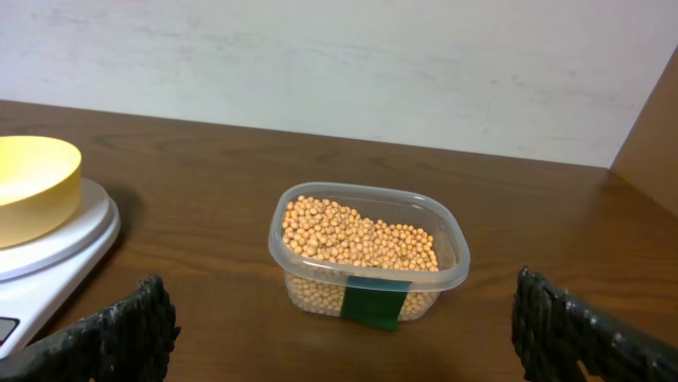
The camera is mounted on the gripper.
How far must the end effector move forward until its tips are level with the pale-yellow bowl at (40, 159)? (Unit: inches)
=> 8.8 in from the fingertips.
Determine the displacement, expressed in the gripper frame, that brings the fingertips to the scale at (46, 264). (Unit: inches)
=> Go 9.0 in left, 3.7 in down and 5.7 in forward.
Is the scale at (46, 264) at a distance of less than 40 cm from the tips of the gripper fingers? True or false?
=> True.
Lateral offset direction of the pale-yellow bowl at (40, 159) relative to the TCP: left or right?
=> The pale-yellow bowl at (40, 159)? left.
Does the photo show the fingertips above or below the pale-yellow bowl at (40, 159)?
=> In the photo, the fingertips are below the pale-yellow bowl at (40, 159).
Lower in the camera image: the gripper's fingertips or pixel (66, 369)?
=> Pixel (66, 369) is lower in the camera image.
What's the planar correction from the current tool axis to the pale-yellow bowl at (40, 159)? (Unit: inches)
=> Shift 10.8 in left and 1.4 in down.
